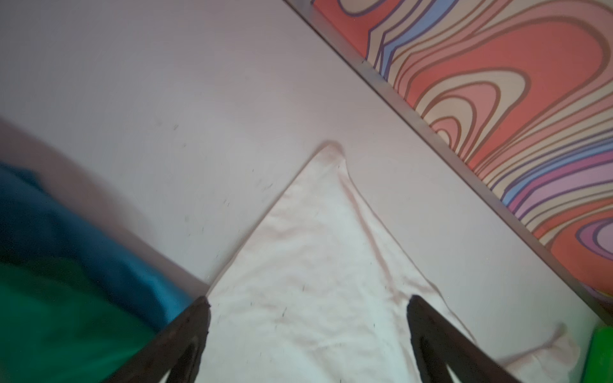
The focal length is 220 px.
> how far left-right is the blue cloth at x=60, y=238 relative to the hand
19.6 cm left.
> How far is the blue cloth at x=60, y=238 in front of your fingers, counting only the gripper's forward direction?
7.8 cm.
